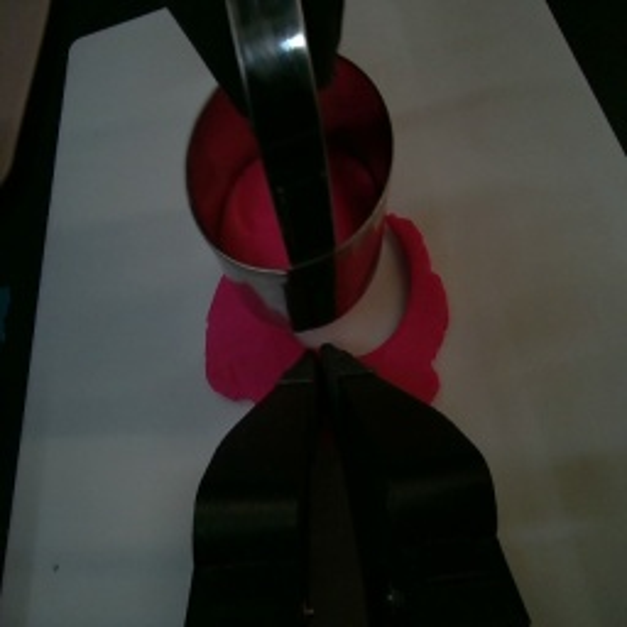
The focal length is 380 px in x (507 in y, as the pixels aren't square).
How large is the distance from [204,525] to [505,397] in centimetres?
10.5

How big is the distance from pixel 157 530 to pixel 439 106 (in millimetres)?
172

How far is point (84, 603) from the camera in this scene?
0.133 m

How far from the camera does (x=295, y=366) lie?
5.36 inches

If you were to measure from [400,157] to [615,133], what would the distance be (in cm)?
8.7

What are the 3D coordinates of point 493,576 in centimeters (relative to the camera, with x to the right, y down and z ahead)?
(3.2, 3.5, 6.6)

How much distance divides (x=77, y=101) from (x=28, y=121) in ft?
0.098

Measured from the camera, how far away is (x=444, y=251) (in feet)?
0.487

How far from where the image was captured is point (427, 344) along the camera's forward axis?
0.446 feet

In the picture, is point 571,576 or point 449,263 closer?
point 571,576

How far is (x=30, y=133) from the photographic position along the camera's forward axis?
20.5cm

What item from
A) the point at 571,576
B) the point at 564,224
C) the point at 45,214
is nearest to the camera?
the point at 571,576

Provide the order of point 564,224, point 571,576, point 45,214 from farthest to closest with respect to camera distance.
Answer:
point 45,214 > point 564,224 > point 571,576

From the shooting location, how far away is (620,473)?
0.118 m

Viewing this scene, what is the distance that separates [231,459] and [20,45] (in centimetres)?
26.0

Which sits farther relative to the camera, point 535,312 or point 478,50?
point 478,50

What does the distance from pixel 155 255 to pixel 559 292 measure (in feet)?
0.534

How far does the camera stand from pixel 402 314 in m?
0.143

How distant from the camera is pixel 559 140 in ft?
0.509

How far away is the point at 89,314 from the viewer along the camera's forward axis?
16.5 centimetres

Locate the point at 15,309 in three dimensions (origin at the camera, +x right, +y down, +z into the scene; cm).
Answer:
(-13.6, -0.2, 17.2)

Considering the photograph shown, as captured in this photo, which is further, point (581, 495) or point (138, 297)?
point (138, 297)

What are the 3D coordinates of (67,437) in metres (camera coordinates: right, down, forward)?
(-0.098, 0.037, 0.150)
